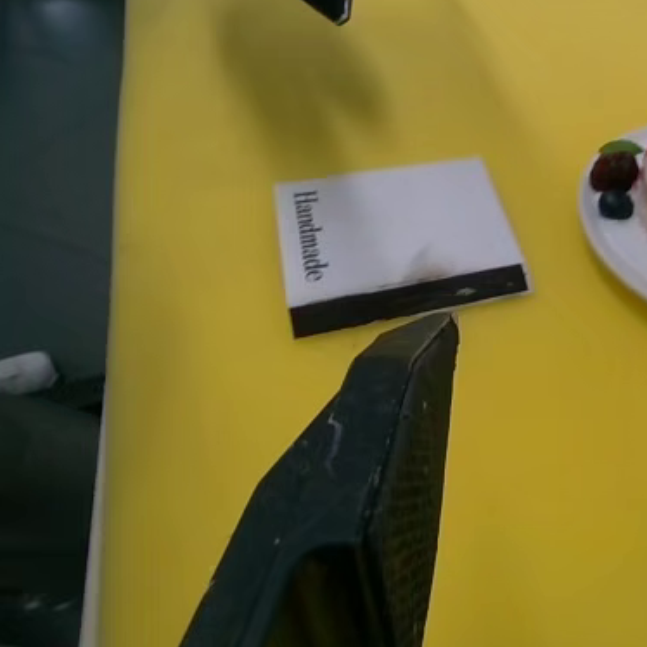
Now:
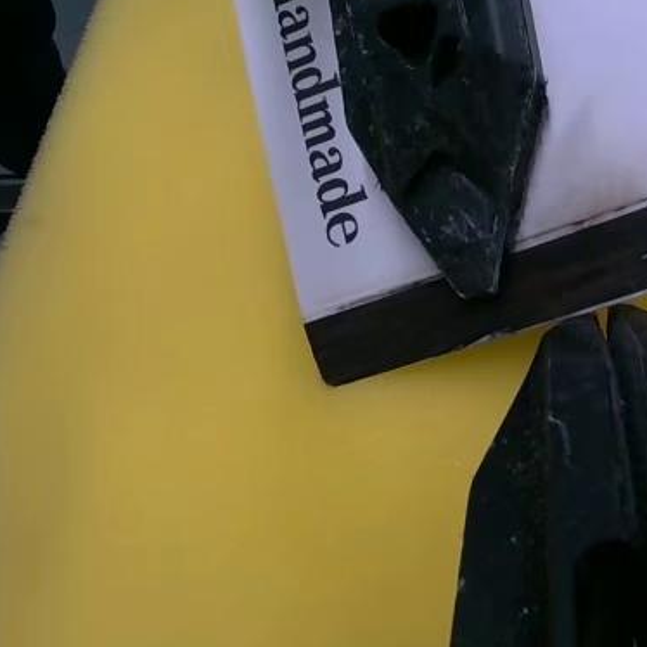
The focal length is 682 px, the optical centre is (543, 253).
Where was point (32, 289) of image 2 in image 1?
[114, 269]
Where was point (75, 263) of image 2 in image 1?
[132, 256]
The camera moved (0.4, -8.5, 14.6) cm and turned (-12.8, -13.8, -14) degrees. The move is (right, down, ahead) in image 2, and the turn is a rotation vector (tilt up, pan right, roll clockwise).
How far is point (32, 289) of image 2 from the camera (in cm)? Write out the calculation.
In image 1: (114, 269)
Lens distortion: small
Corrected for the turn = (114, 269) rotated by (12.8, 13.8, 14) degrees = (331, 44)
Shift in x = 331 - 32 = 299 px
Pixels from centre = 331 - 543 = -212 px
Depth = (focal length × move right - pixels from centre × move ahead) / shift = (682 × 0.4 - (-212) × 14.6) / 299 = (272.8 - (-3095.2)) / 299 = 3368 / 299 = 11.3 cm
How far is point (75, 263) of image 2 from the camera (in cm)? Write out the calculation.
In image 1: (132, 256)
Lens distortion: small
Corrected for the turn = (132, 256) rotated by (12.8, 13.8, 14) degrees = (348, 35)
Shift in x = 348 - 75 = 273 px
Pixels from centre = 348 - 543 = -195 px
Depth = (focal length × move right - pixels from centre × move ahead) / shift = (682 × 0.4 - (-195) × 14.6) / 273 = (272.8 - (-2847)) / 273 = 3119.8 / 273 = 11.4 cm
